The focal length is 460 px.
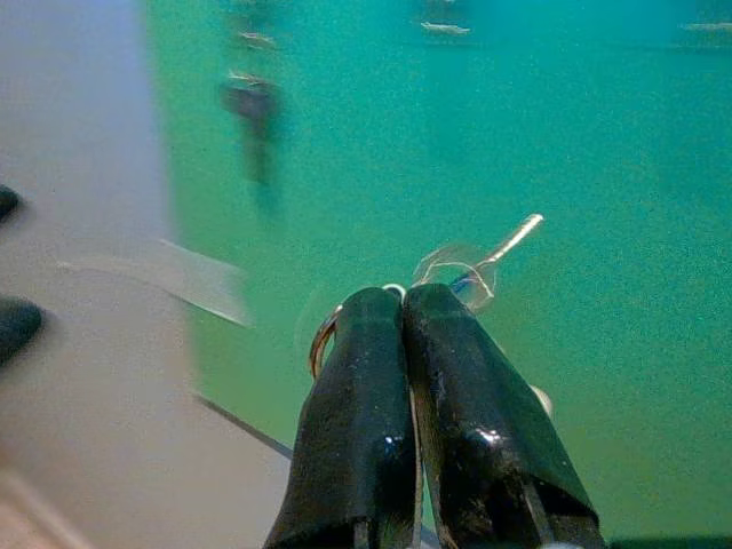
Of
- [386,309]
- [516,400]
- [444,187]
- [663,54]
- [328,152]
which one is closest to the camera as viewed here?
[516,400]

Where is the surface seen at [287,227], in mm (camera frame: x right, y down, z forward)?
(-46, -24, 271)

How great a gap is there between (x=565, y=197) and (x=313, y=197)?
0.128 m

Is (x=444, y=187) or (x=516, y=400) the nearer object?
(x=516, y=400)

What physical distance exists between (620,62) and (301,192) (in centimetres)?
16.0

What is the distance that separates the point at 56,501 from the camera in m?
0.839

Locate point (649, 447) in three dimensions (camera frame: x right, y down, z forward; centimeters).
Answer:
(12.0, 7.6, 19.6)

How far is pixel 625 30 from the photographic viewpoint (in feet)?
0.521

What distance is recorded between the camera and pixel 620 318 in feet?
0.615

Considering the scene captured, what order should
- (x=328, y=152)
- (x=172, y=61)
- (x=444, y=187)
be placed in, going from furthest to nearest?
(x=172, y=61) > (x=328, y=152) > (x=444, y=187)

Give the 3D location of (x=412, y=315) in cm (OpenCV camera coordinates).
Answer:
(0.8, 0.9, 8.5)

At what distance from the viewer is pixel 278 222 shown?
0.899 ft

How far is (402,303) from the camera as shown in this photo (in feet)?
0.313

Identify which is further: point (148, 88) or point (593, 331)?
point (148, 88)

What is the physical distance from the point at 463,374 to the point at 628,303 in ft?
0.494

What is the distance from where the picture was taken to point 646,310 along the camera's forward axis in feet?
0.597

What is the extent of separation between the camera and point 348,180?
23.7 cm

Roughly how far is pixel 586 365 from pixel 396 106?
0.141 meters

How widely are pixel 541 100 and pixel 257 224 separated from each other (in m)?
0.175

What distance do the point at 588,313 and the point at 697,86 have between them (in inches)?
3.55

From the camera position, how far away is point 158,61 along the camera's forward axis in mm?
286

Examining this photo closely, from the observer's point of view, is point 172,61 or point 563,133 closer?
point 563,133

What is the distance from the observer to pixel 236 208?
29.0 cm
